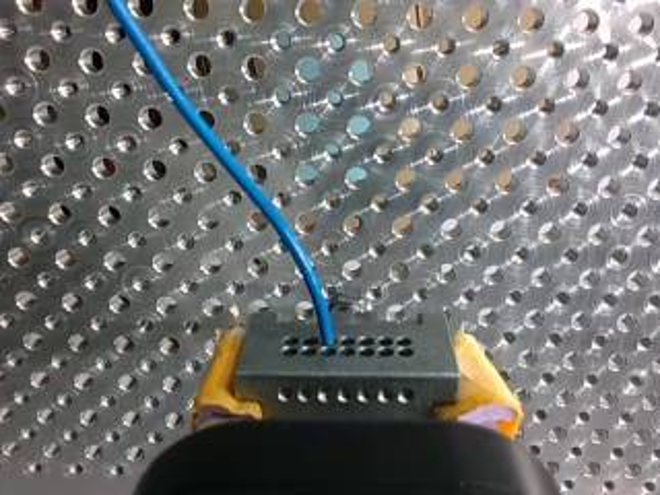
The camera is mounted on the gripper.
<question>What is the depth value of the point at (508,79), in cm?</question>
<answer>23.4 cm</answer>
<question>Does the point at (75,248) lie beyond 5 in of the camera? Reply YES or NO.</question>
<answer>YES</answer>
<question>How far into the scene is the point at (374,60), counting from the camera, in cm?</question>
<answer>23.3 cm</answer>
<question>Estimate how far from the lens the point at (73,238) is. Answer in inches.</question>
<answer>10.3 in</answer>
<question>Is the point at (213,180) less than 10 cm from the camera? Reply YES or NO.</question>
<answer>NO</answer>
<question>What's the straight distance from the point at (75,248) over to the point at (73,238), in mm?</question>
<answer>5 mm</answer>
